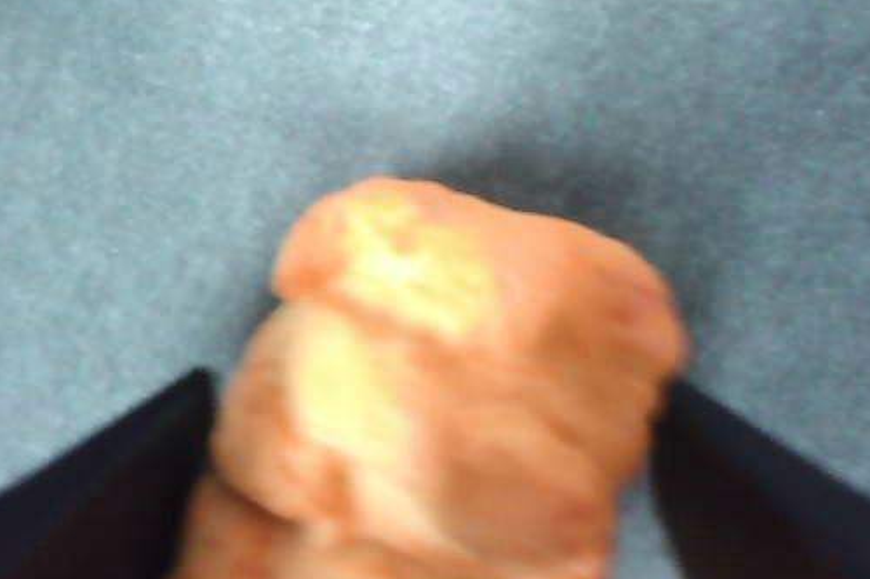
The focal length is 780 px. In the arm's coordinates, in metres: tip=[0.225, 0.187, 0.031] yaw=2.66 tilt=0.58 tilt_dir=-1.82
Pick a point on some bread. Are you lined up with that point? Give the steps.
Bread: at (446, 312)
Going straight down, the gripper lands at: (430, 391)
Error right in the image: about 0.005 m
Error up in the image: about 0.012 m
Image right, in the arm's axes = (cos(yaw), sin(yaw)) = (cos(2.66), sin(2.66)) = (-0.886, 0.463)
Image up, in the arm's axes = (-sin(yaw), cos(yaw)) = (-0.463, -0.886)
Move = error right * image right + error up * image up = 0.005 * (-0.886, 0.463) + 0.012 * (-0.463, -0.886) = (-0.010, -0.008) m
Target = tip + move = (0.225, 0.187) + (-0.010, -0.008) = (0.215, 0.179) m
Distance to move = sqrt((-0.010)^2 + (-0.008)^2) = 0.013 m
Lined up (within 0.02 m)? 0.013 < 0.02, so yes
